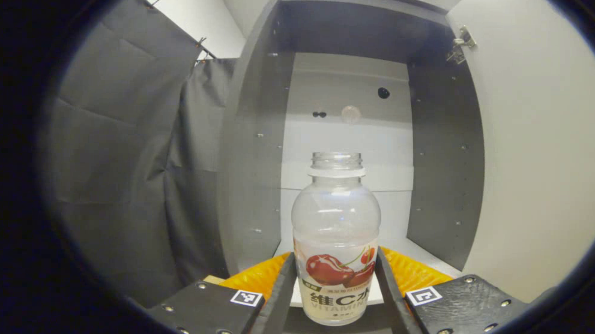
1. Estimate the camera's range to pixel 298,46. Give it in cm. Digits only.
48
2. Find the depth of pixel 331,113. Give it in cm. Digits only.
52
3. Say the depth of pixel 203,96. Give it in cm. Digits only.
95
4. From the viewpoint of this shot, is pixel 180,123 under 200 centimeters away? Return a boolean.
True
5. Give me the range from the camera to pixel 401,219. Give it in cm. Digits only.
49
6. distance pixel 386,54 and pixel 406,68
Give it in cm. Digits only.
10
